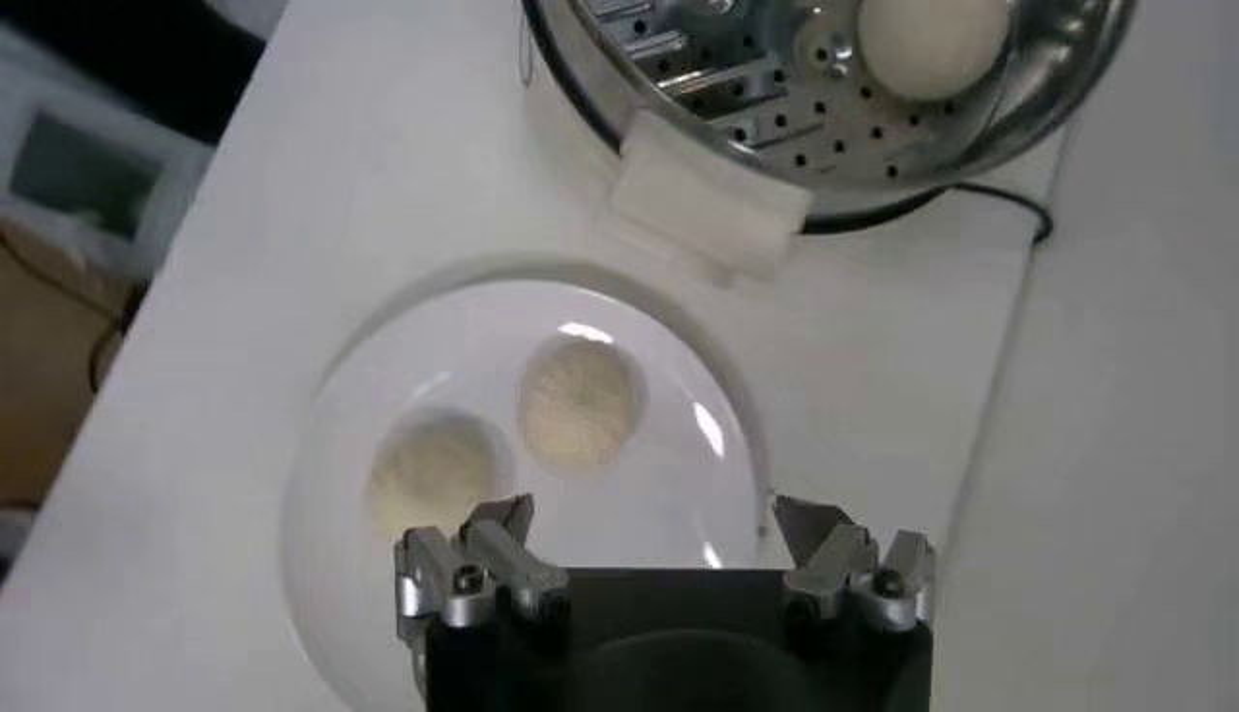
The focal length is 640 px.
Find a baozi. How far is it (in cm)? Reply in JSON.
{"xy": [936, 43], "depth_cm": 31.7}
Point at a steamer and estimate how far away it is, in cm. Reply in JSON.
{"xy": [777, 122], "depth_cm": 33.9}
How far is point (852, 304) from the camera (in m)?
0.498
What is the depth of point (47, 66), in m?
0.881
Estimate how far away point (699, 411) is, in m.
0.454
